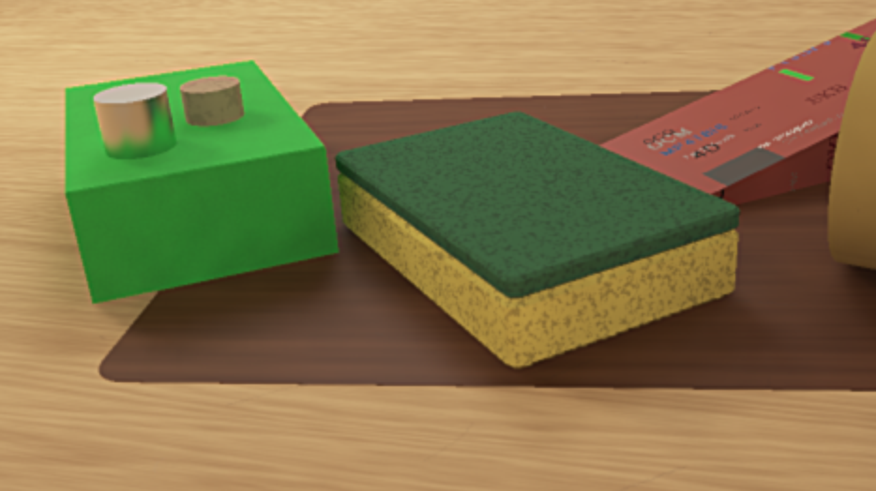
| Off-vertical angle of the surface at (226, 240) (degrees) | 0 |
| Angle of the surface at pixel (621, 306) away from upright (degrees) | 0 |
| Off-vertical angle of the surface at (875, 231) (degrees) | 20 |
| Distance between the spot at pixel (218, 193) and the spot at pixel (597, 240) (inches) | 4.5 |
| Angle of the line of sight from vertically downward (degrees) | 65 |
